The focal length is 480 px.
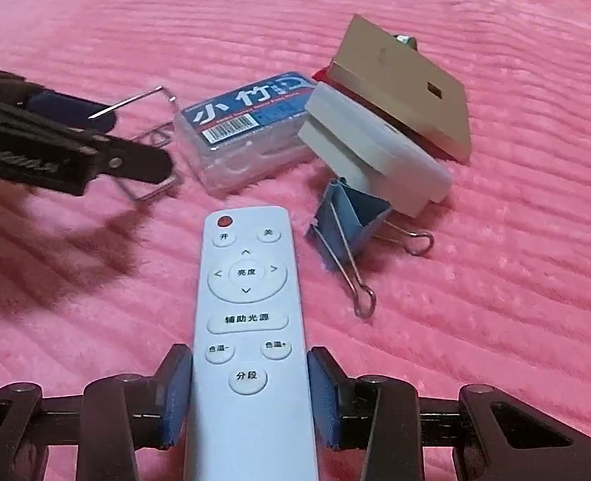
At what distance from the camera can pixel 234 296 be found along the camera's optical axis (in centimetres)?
16.1

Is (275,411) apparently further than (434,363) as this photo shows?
No

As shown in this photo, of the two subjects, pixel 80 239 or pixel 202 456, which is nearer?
pixel 202 456

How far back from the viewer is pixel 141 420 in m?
0.088

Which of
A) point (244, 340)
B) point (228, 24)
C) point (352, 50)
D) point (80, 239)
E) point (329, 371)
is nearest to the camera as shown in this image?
point (329, 371)

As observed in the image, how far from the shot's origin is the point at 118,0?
500mm

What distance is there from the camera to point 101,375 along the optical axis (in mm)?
174

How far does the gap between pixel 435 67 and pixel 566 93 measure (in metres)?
0.099

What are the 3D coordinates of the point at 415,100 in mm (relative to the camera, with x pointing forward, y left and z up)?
(249, -65, 75)

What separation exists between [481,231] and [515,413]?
0.145m

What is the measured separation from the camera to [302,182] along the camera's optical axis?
24.6 centimetres

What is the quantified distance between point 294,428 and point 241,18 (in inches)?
15.13

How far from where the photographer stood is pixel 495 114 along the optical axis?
277 millimetres

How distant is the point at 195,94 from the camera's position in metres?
0.322

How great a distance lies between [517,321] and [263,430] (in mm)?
113

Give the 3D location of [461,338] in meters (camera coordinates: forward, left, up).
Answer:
(0.177, -0.064, -0.037)

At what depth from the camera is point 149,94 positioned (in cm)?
32.8

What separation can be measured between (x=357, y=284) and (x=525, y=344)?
0.241 feet

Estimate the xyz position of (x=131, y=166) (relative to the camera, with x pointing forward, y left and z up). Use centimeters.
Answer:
(20.5, 7.2, 3.3)

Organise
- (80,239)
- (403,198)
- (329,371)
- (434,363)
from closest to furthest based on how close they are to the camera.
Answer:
1. (329,371)
2. (434,363)
3. (403,198)
4. (80,239)

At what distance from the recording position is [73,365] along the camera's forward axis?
177mm

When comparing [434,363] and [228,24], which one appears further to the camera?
[228,24]

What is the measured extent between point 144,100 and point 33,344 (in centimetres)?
20.0
